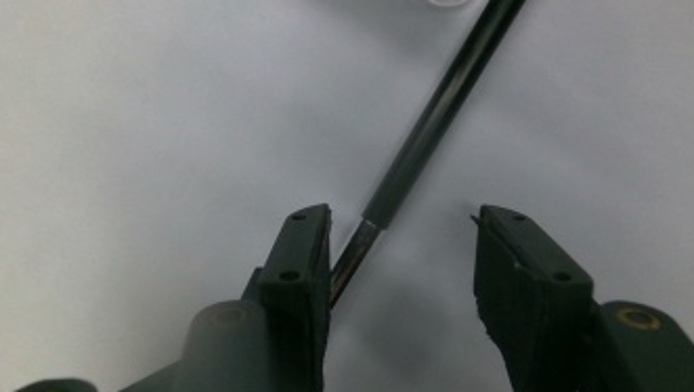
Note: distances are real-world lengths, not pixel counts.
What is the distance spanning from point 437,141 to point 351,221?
0.098 ft

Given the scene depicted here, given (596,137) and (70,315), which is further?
(70,315)

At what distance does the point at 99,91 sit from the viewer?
125 mm

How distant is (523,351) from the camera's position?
73 millimetres

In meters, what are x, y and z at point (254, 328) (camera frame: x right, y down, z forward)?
(-0.013, 0.019, 0.064)

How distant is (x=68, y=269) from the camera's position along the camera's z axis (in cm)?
13.3

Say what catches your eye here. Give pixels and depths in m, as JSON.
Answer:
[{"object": "black brush", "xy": [414, 151], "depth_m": 0.111}]

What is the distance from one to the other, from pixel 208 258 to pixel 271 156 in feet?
0.111

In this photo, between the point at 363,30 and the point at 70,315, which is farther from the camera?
the point at 70,315

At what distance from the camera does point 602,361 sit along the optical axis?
0.062 m

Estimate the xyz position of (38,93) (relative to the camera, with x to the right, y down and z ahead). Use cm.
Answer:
(-8.4, -2.8, 12.7)

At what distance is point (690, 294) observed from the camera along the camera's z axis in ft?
0.357

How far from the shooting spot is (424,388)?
0.398ft

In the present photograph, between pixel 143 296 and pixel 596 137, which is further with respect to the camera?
pixel 143 296

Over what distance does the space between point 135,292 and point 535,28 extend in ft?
0.416

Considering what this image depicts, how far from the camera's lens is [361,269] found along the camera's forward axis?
0.394ft

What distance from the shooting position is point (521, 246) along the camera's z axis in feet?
0.255
